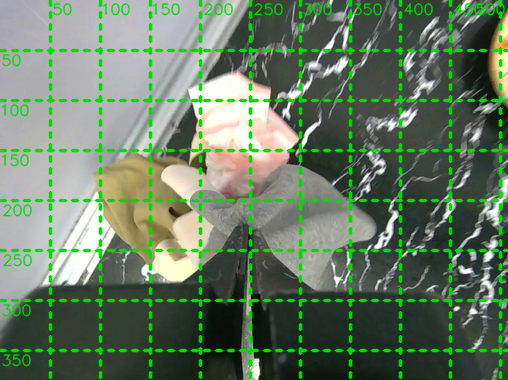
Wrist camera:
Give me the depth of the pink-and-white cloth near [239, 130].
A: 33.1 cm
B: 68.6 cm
A: 33.1 cm
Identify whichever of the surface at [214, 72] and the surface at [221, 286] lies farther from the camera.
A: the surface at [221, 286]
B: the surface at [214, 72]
B: the surface at [214, 72]
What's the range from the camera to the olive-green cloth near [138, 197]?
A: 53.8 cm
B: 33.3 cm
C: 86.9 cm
B: 33.3 cm
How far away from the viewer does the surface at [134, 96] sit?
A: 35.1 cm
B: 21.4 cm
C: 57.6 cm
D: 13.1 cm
A: 35.1 cm
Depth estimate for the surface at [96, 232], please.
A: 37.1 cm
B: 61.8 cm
A: 37.1 cm
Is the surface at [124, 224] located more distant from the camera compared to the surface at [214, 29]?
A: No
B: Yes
A: No
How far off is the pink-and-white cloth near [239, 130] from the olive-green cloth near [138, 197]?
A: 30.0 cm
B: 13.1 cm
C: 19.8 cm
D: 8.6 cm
B: 13.1 cm
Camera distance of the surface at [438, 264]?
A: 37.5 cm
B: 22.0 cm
A: 37.5 cm
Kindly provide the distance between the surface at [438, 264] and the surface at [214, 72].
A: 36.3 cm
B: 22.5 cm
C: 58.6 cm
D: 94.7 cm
A: 36.3 cm
